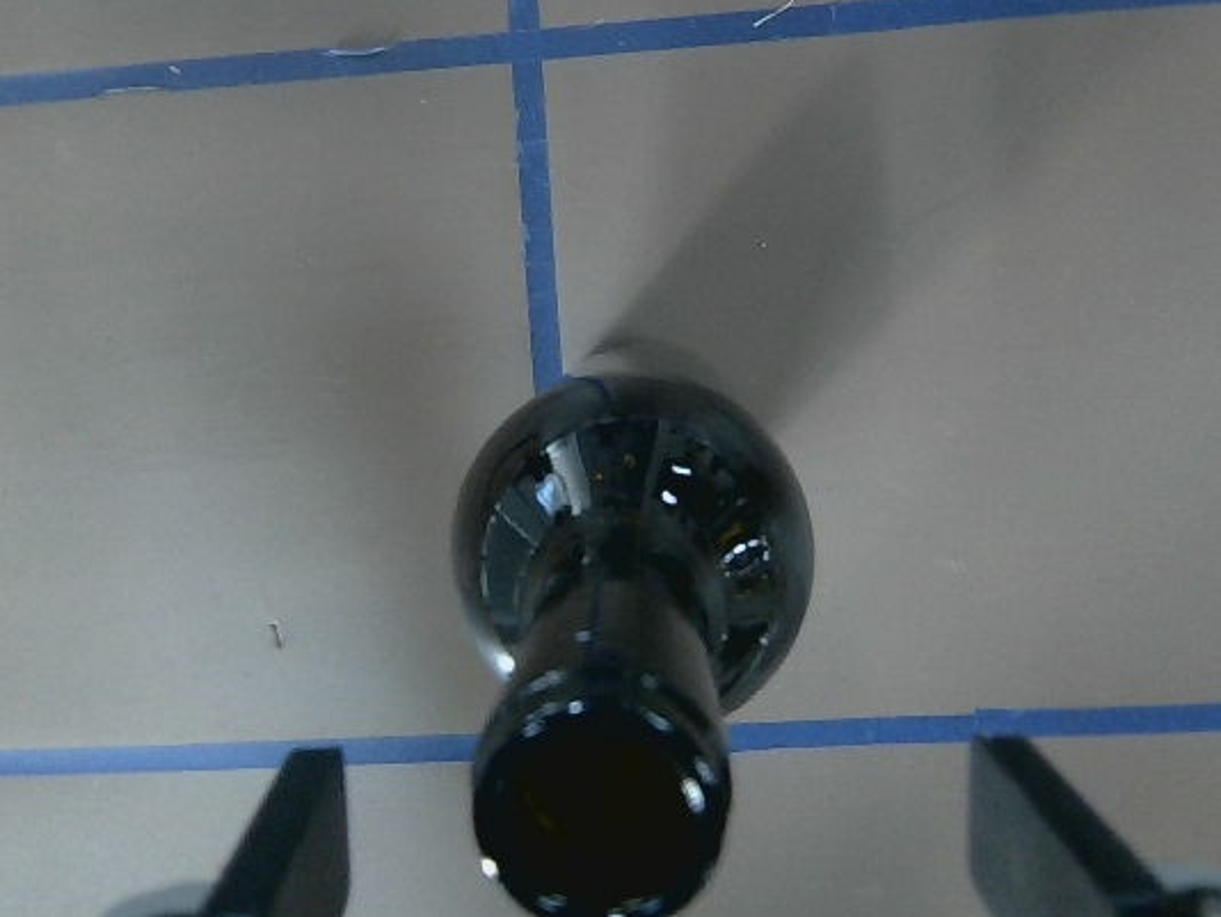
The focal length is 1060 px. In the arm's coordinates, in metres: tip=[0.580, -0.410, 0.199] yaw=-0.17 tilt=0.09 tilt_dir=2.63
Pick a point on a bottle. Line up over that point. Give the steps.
Bottle: at (623, 563)
Where the gripper would land: (652, 767)
Error right in the image ≈ -0.005 m
Error up in the image ≈ 0.029 m
Image right, in the arm's axes = (cos(yaw), sin(yaw)) = (cos(-0.17), sin(-0.17)) = (0.986, -0.169)
Image up, in the arm's axes = (-sin(yaw), cos(yaw)) = (0.169, 0.986)
Move = error right × image right + error up × image up = -0.005 × (0.986, -0.169) + 0.029 × (0.169, 0.986) = (0.000, 0.029) m
Target = tip + move = (0.580, -0.410) + (0.000, 0.029) = (0.580, -0.381) m
Distance to move = √(0.000² + 0.029²) = 0.029 m
Lined up before the move (within 0.02 m)? 0.029 ≥ 0.02, so no
